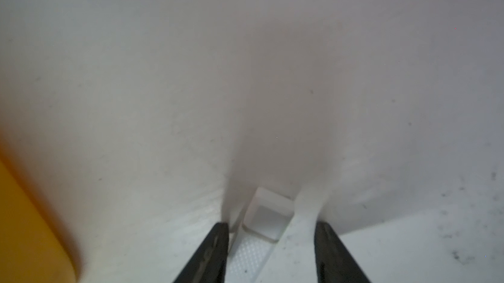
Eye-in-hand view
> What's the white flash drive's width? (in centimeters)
1.8 centimeters.
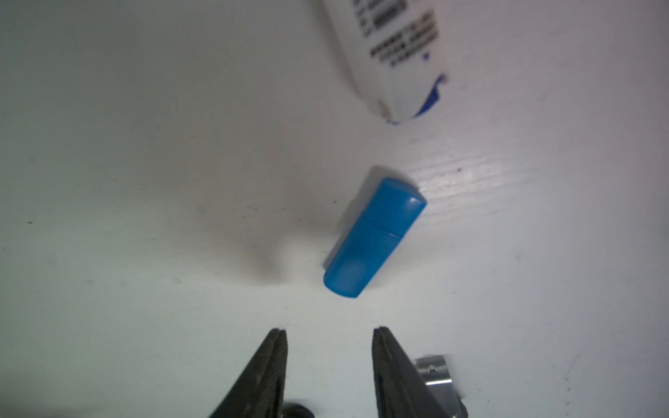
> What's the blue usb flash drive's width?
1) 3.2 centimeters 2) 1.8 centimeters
2
